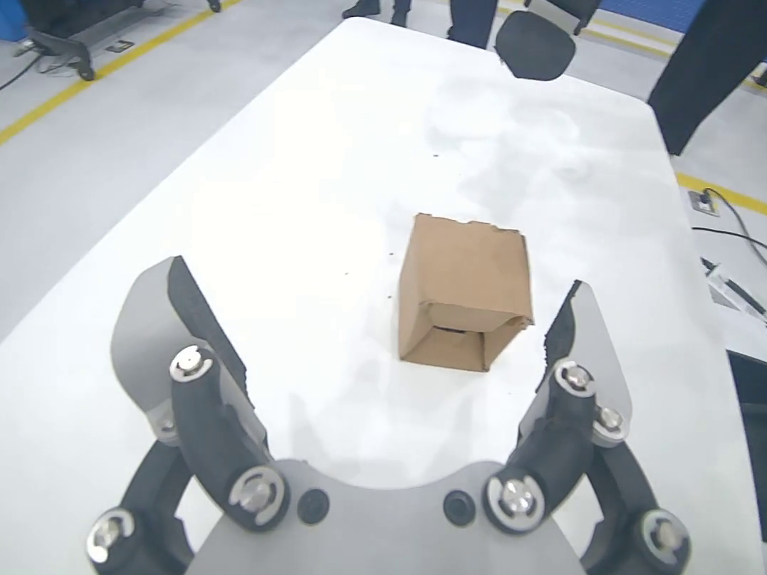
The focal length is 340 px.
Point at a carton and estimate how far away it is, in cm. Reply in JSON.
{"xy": [463, 291], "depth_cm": 20.9}
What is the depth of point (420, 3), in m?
2.526
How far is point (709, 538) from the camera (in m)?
0.216
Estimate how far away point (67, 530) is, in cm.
17.8
